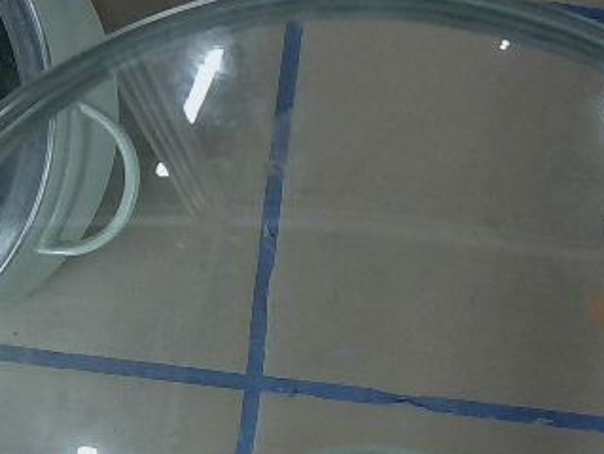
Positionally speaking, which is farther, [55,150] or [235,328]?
[235,328]

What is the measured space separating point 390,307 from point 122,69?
0.341m

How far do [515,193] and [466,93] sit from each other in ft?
0.214

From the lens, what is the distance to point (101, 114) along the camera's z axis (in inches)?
16.54

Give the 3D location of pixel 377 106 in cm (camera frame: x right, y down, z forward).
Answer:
(4.3, -6.8, 49.9)

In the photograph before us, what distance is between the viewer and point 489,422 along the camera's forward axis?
0.529 m

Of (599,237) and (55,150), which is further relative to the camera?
(599,237)

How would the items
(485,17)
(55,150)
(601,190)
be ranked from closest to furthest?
(485,17)
(55,150)
(601,190)

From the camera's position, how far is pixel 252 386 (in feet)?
1.729

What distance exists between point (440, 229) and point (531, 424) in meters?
0.132

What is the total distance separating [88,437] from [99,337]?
63 mm

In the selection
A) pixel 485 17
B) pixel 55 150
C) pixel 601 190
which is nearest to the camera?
pixel 485 17

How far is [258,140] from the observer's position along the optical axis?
503 millimetres

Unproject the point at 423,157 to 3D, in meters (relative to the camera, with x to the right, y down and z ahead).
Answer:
(0.069, -0.039, 0.505)

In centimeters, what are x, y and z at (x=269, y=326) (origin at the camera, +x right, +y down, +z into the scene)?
(-1.9, 5.9, 52.2)

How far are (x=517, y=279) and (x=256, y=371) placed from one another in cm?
16.5

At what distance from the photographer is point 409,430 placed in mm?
530

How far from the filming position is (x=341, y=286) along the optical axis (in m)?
0.520

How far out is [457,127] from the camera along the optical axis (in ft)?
1.643

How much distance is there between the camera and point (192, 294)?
520mm

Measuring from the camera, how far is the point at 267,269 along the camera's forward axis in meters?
0.518

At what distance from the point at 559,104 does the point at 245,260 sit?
199 millimetres

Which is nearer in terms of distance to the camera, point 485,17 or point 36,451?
point 485,17
